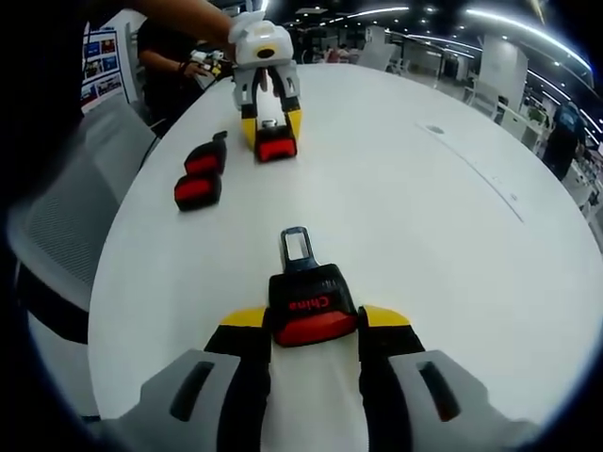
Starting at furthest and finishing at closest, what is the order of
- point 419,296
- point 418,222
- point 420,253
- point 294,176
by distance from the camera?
point 294,176 > point 418,222 > point 420,253 > point 419,296

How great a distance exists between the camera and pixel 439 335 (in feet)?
0.334

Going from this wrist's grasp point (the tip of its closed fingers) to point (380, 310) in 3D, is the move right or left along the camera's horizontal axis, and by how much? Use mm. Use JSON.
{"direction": "right", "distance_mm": 36}

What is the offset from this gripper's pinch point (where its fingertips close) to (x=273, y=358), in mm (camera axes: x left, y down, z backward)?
(25, 23, 22)

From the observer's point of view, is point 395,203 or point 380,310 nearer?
point 380,310

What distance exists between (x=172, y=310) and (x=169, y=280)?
1.18 inches

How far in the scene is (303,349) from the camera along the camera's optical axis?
0.107 m

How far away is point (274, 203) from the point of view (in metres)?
0.194

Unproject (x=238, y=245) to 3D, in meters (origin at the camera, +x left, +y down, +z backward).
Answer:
(0.058, 0.019, -0.163)

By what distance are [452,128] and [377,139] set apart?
262 mm

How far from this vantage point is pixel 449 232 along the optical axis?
162 mm

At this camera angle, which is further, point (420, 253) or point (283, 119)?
point (283, 119)

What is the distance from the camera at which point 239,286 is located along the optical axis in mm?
137

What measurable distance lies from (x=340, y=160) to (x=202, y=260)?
0.195 meters

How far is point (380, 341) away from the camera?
2.79 inches

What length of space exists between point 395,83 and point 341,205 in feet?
2.687

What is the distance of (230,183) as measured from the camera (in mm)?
222

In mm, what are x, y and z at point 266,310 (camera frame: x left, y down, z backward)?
(22, 47, -99)

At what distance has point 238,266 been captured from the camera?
0.487 feet

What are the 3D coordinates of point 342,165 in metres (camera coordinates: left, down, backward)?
(-0.043, -0.071, -0.235)

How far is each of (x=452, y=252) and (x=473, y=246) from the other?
0.112 feet

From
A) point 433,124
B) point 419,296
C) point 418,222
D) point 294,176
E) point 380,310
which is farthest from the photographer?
point 433,124

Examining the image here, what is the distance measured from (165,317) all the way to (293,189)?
17.4 cm

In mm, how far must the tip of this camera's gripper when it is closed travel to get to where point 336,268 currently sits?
35

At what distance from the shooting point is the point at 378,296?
12.9cm

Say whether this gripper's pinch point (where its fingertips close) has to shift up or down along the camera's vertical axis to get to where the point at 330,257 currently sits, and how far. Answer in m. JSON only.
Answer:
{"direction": "up", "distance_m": 0.035}
